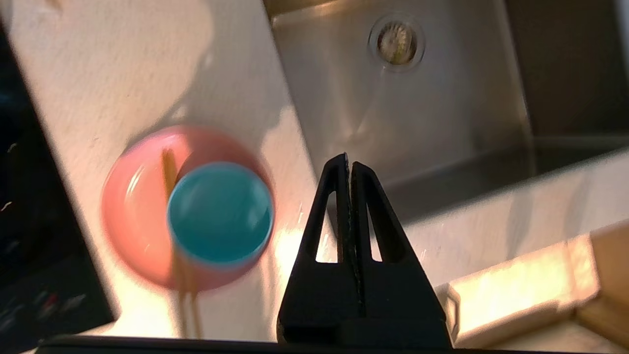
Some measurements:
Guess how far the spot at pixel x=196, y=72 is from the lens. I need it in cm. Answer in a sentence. Measured from the camera, the spot at pixel x=196, y=72 is 35.9 centimetres away.
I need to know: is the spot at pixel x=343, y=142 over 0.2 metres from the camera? Yes.
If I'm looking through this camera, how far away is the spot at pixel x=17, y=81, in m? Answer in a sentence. Along the camera's viewing axis, the spot at pixel x=17, y=81 is 0.317 metres out.
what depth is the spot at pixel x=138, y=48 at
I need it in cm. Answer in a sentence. The spot at pixel x=138, y=48 appears at a camera distance of 34.5 centimetres.
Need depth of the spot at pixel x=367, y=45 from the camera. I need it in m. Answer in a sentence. Along the camera's viewing axis, the spot at pixel x=367, y=45 is 0.623 metres out.
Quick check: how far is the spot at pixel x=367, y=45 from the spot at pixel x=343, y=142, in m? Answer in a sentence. The vector from the spot at pixel x=367, y=45 to the spot at pixel x=343, y=142 has a length of 0.194 metres.
